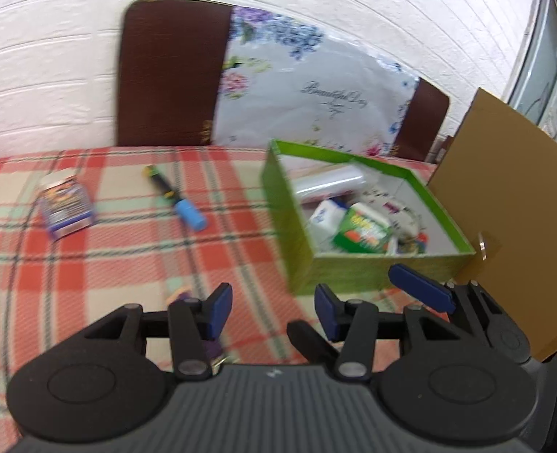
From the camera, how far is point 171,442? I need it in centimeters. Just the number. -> 3.6
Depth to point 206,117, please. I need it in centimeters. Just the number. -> 41.9
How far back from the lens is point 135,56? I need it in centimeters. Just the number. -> 29.9
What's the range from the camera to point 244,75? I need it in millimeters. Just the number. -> 389
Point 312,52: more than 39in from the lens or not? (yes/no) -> no
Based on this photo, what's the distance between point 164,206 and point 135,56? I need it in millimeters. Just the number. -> 237
